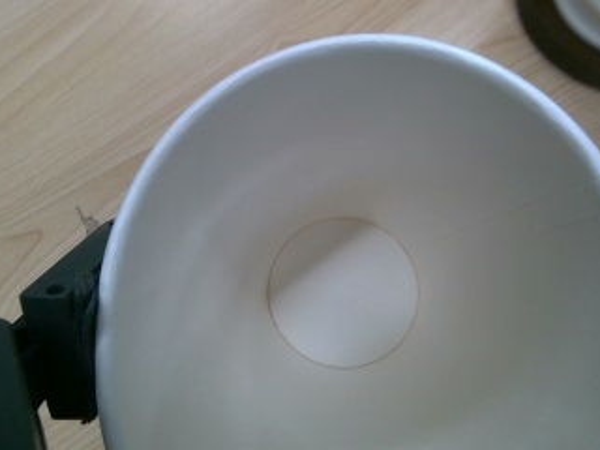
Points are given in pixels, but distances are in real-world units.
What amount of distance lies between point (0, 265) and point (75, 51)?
110 mm

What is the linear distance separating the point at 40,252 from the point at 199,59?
118 mm

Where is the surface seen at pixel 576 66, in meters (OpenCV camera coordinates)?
(0.135, -0.077, 0.200)

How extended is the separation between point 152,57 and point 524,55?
185mm

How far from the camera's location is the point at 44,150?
18.9cm

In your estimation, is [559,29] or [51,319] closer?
[51,319]

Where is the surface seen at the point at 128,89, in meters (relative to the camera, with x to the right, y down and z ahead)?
(-0.084, -0.067, 0.197)

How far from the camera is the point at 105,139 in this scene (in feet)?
0.627

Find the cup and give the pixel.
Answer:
[344,291]

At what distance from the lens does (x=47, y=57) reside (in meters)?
0.200

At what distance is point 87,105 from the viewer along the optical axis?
0.195m

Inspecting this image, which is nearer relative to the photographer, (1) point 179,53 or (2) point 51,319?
(2) point 51,319

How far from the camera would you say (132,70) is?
199 mm

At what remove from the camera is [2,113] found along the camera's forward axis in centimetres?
19.3

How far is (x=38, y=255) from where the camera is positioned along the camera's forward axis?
0.178m

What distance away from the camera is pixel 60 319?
0.062 m

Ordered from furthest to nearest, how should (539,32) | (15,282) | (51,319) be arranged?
(539,32) → (15,282) → (51,319)
